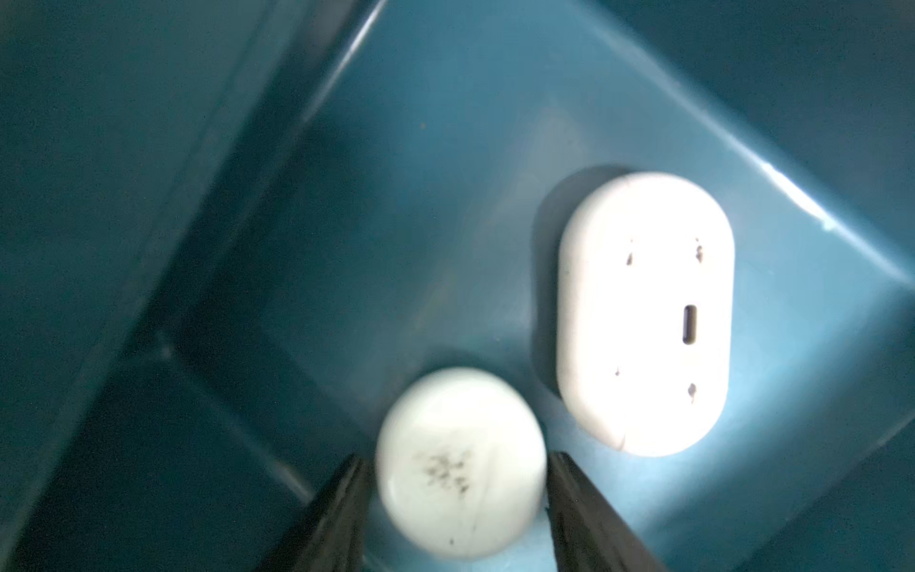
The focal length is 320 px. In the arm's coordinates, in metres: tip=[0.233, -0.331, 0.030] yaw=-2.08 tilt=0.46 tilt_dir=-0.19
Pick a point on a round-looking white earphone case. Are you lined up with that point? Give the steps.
Round-looking white earphone case: at (461, 460)
Where the gripper would land: (457, 465)
Gap right in the picture ≈ 0.003 m
Gap up in the picture ≈ 0.007 m
Picture right, in the arm's axes = (cos(yaw), sin(yaw)) = (cos(-2.08), sin(-2.08)) = (-0.487, -0.873)
Picture up, in the arm's axes = (-sin(yaw), cos(yaw)) = (0.873, -0.487)
Move = gap right · picture right + gap up · picture up = 0.003 · (-0.487, -0.873) + 0.007 · (0.873, -0.487) = (0.005, -0.006) m
New position = tip + move = (0.233, -0.331) + (0.005, -0.006) = (0.238, -0.337) m
Distance to move = √(0.005² + (-0.006)²) = 0.008 m
Lined up (within 0.02 m)? 0.008 < 0.02, so yes
